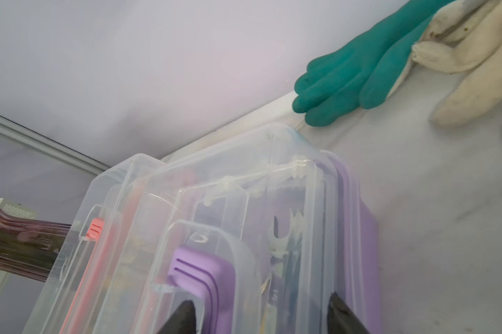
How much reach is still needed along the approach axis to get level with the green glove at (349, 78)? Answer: 20.1 centimeters.
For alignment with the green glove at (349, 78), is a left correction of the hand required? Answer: Nope.
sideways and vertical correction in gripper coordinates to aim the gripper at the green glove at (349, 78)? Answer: Right 9.3 centimeters, up 6.6 centimeters.
